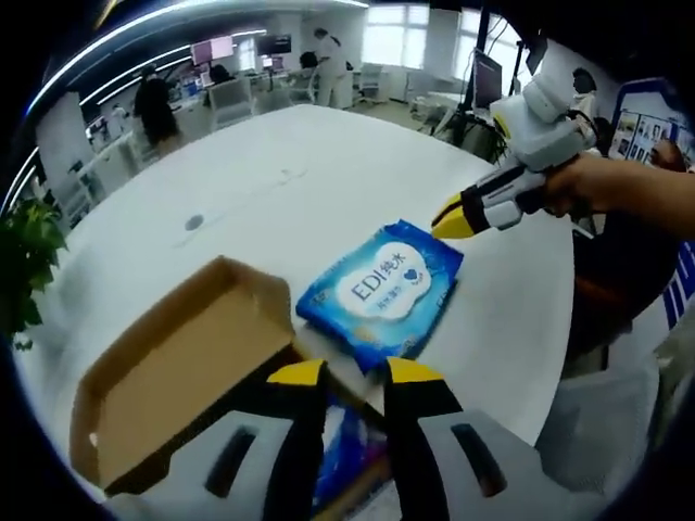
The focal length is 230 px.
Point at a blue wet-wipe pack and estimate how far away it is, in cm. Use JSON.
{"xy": [380, 299], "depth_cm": 21.8}
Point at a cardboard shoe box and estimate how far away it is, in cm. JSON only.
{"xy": [179, 368], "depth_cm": 16.5}
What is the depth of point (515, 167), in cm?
17.7
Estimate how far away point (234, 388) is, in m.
0.113
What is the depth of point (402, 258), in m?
0.252
